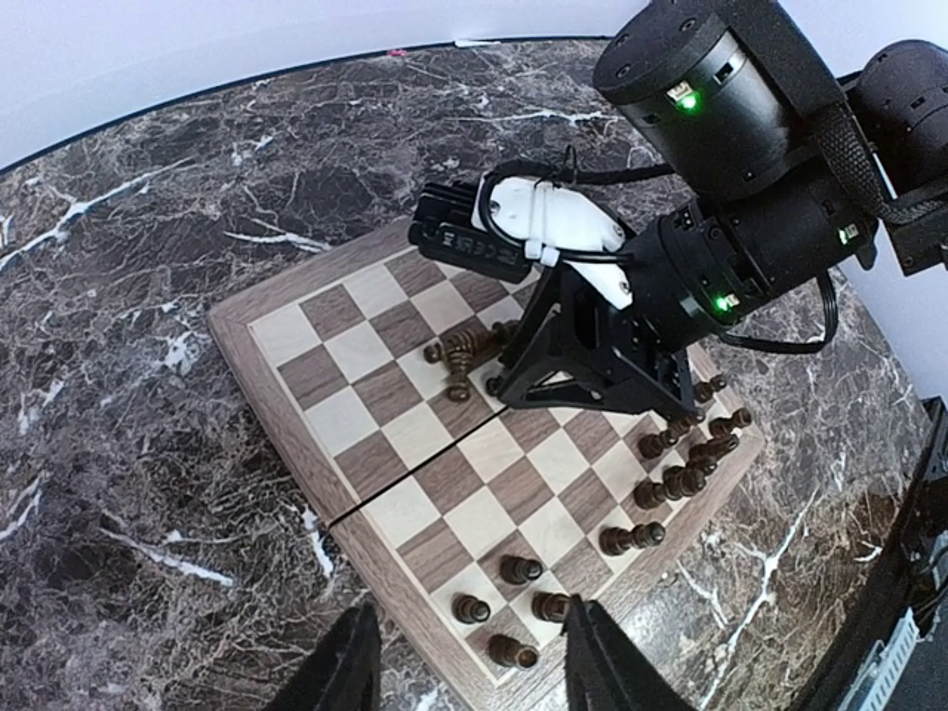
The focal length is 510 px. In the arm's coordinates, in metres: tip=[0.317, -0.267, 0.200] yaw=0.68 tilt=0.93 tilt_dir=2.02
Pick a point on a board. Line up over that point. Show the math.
Board: at (433, 488)
Where the gripper would land: (379, 610)
Error right in the image ≈ 0.027 m
Error up in the image ≈ 0.065 m
Image right, in the arm's axes = (cos(yaw), sin(yaw)) = (cos(0.68), sin(0.68)) = (0.778, 0.629)
Image up, in the arm's axes = (-sin(yaw), cos(yaw)) = (-0.629, 0.778)
Move = error right × image right + error up × image up = 0.027 × (0.778, 0.629) + 0.065 × (-0.629, 0.778) = (-0.020, 0.068) m
New position = tip + move = (0.317, -0.267) + (-0.020, 0.068) = (0.297, -0.199) m
Length of the move = √((-0.020)² + 0.068²) = 0.071 m
Already lined up (within 0.02 m)? 0.071 ≥ 0.02, so no
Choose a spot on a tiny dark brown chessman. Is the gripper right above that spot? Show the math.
Tiny dark brown chessman: at (471, 611)
Where the gripper would land: (379, 610)
Error right in the image ≈ 0.043 m
Error up in the image ≈ 0.000 m
Image right, in the arm's axes = (cos(yaw), sin(yaw)) = (cos(0.68), sin(0.68)) = (0.778, 0.629)
Image up, in the arm's axes = (-sin(yaw), cos(yaw)) = (-0.629, 0.778)
Move = error right × image right + error up × image up = 0.043 × (0.778, 0.629) + 0.000 × (-0.629, 0.778) = (0.033, 0.027) m
New position = tip + move = (0.317, -0.267) + (0.033, 0.027) = (0.350, -0.240) m
Length of the move = √(0.033² + 0.027²) = 0.043 m
Lined up (within 0.02 m)? 0.043 ≥ 0.02, so no
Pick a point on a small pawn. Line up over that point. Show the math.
Small pawn: at (729, 425)
Where the gripper would land: (379, 610)
Error right in the image ≈ 0.231 m
Error up in the image ≈ 0.108 m
Image right, in the arm's axes = (cos(yaw), sin(yaw)) = (cos(0.68), sin(0.68)) = (0.778, 0.629)
Image up, in the arm's axes = (-sin(yaw), cos(yaw)) = (-0.629, 0.778)
Move = error right × image right + error up × image up = 0.231 × (0.778, 0.629) + 0.108 × (-0.629, 0.778) = (0.112, 0.229) m
New position = tip + move = (0.317, -0.267) + (0.112, 0.229) = (0.429, -0.038) m
Length of the move = √(0.112² + 0.229²) = 0.255 m
Already lined up (within 0.02 m)? 0.255 ≥ 0.02, so no
